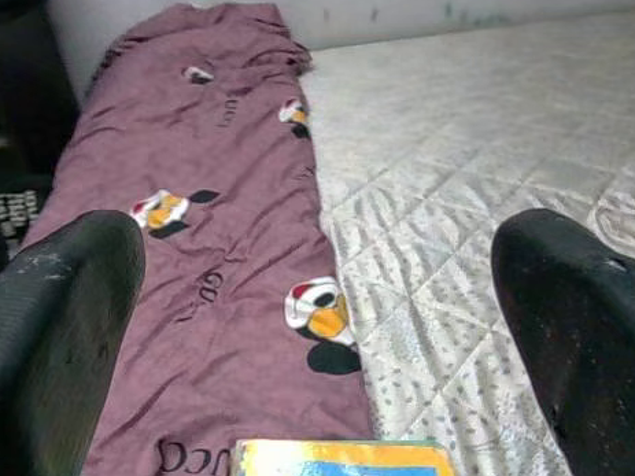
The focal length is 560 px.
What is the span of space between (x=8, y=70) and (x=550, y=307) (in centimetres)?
117.7

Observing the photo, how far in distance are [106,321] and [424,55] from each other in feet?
4.184

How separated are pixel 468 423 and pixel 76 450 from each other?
48.0 centimetres

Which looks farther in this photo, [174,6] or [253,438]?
[174,6]

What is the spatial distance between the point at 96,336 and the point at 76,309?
0.40 inches

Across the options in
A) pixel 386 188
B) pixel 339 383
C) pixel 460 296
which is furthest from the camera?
pixel 386 188

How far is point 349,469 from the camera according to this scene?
17.05 inches

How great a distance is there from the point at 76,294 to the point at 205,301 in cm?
57.4

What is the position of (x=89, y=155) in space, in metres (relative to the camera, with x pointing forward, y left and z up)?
(0.934, 0.392, 0.141)

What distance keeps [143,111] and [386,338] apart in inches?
26.58

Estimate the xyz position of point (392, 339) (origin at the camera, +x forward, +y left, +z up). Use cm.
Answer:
(58.8, -7.7, -10.4)

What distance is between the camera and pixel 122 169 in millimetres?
888

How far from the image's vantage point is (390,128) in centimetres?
97.7

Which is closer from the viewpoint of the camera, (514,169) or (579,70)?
(514,169)

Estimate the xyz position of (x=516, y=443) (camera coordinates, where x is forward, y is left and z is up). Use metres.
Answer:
(0.486, -0.166, -0.172)

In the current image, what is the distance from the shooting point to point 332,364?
54.8cm

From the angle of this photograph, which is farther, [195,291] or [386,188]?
[386,188]

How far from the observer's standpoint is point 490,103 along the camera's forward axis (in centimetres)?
101.6

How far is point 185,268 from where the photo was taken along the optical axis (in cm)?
68.2

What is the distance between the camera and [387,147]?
922 mm

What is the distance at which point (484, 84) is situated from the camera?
1094 millimetres

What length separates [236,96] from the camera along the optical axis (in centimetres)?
105.7

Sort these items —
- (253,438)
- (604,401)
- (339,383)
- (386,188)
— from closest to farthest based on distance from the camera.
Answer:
(604,401) → (253,438) → (339,383) → (386,188)
